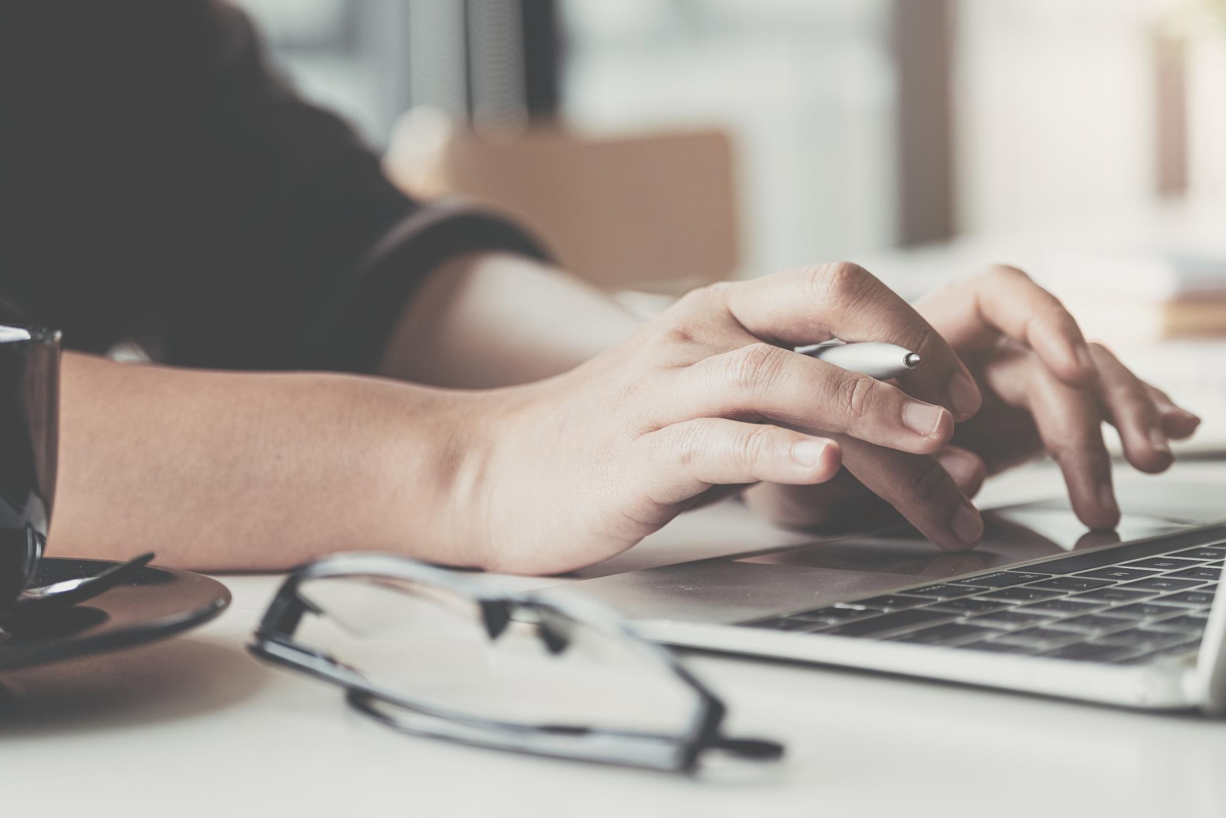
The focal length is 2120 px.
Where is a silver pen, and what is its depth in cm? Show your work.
Location: (865, 357)
Edge pixels: (796, 348), (919, 364)
Size in the image = sqrt((919 - 796)**2 + (364 - 348)**2) = 124 px
Physical size ~ 3.8 cm
Depth = focal length * physical size / size in the image = 2120 * 3.8 / 124 = 65.0 cm
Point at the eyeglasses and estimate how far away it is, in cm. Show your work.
Location: (493, 664)
Edge pixels: (272, 605), (780, 748)
Size in the image = sqrt((780 - 272)**2 + (748 - 605)**2) = 528 px
Physical size ~ 13.1 cm
Depth = focal length * physical size / size in the image = 2120 * 13.1 / 528 = 52.6 cm
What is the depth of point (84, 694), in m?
0.54
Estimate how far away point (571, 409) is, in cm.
67.7
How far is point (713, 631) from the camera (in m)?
0.56
